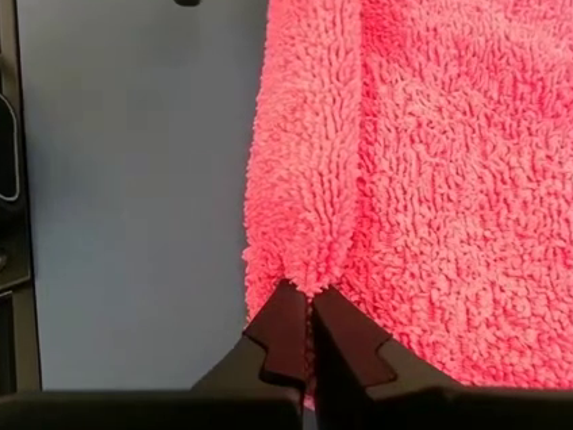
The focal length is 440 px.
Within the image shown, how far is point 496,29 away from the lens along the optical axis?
143 mm

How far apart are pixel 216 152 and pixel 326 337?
0.084 m

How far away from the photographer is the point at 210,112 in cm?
15.2

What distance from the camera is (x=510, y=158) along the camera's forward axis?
4.87 inches

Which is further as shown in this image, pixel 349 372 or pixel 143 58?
pixel 143 58

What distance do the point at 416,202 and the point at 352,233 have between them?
0.079 feet

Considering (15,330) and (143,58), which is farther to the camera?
(143,58)

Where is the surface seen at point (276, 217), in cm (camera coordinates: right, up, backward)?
(-0.3, -0.1, -10.8)

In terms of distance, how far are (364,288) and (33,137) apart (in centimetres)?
13.0

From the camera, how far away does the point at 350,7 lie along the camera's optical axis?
0.130 m

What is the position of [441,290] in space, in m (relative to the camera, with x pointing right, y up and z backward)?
(0.038, -0.018, -0.109)

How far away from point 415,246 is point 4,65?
17.1 cm

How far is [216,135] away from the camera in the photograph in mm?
147

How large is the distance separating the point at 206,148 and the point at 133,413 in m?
0.120

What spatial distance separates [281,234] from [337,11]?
69mm

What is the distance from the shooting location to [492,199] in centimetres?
11.9

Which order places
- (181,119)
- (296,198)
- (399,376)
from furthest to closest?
(181,119), (296,198), (399,376)

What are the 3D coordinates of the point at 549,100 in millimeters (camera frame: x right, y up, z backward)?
(75, 33, -131)

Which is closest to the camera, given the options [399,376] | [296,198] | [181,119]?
[399,376]

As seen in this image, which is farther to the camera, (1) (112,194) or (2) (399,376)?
(1) (112,194)

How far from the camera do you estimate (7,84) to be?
0.540ft

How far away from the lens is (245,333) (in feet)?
0.244

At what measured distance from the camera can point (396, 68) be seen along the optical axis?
0.454 feet
